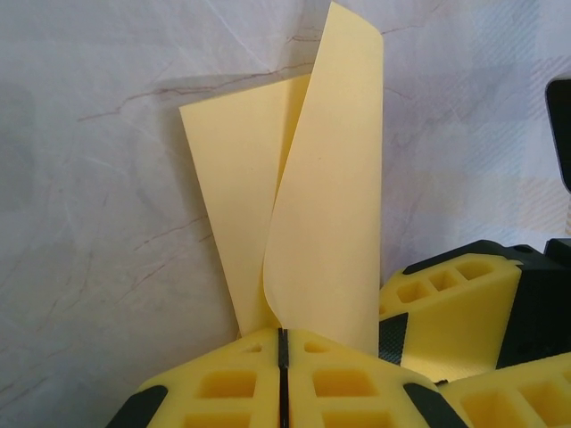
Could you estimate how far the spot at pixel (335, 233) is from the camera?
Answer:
98 mm, roughly.
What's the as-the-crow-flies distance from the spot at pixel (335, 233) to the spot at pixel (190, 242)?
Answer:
Around 41 mm.
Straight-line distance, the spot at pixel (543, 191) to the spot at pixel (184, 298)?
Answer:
That's roughly 389 mm.
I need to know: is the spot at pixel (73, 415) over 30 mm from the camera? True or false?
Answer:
true
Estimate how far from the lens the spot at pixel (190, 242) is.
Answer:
It's about 77 mm away.
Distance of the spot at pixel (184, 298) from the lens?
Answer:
Looks like 78 mm.
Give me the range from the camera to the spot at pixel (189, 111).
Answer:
Close to 72 mm.
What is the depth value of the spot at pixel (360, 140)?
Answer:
101 mm, roughly.
